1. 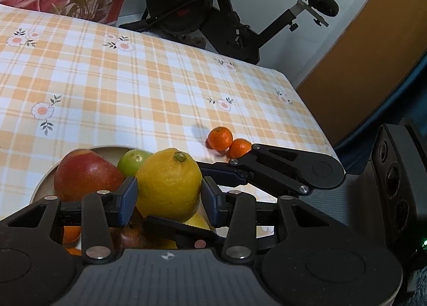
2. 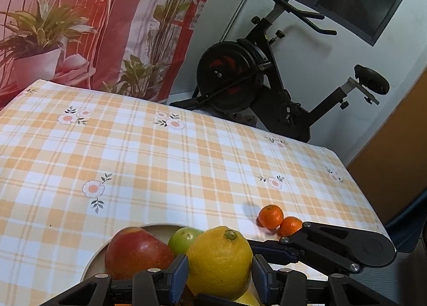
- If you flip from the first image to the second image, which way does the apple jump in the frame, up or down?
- down
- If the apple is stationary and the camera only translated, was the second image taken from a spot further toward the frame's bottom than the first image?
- no
